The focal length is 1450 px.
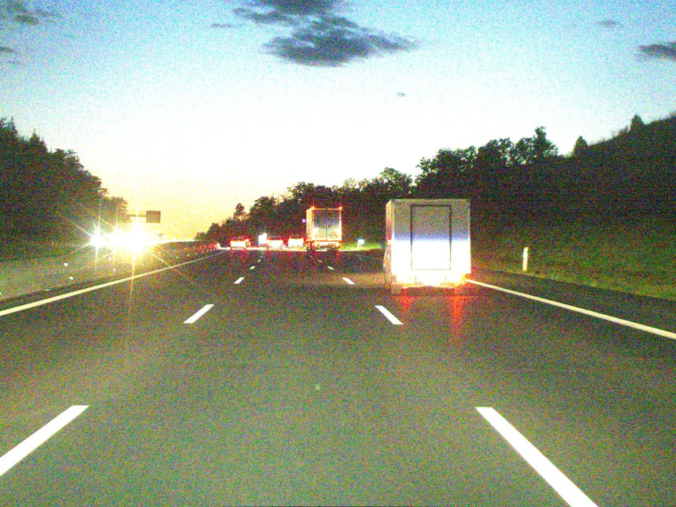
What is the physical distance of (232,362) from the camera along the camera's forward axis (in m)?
16.9

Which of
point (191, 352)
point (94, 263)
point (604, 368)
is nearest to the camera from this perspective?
point (604, 368)

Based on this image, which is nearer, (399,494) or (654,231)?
(399,494)

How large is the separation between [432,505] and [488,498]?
0.47 metres

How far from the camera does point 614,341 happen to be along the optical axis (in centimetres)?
2028

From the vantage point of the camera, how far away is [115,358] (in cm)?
1745

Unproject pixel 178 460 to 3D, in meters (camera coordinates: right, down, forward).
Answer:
(-1.06, 1.37, 9.66)

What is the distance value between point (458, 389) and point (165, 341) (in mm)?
6780

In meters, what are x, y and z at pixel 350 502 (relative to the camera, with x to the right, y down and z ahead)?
(0.07, 1.42, 8.31)

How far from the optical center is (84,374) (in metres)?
15.4

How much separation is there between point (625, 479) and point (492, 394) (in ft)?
14.2

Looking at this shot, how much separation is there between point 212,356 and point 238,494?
927 cm

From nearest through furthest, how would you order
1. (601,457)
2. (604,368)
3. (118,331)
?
(601,457)
(604,368)
(118,331)

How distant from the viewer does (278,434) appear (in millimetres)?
10939

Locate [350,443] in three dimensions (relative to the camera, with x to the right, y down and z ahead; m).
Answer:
(0.09, 1.38, 10.61)

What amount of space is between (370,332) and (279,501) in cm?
1361

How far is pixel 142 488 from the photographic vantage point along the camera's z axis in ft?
28.5

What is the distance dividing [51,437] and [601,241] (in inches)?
2341

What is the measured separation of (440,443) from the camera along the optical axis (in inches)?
415

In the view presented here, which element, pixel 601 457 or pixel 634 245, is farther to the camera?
pixel 634 245

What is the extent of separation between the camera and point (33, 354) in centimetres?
1778

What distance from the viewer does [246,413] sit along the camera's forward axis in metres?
12.1

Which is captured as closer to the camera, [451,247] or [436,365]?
[436,365]
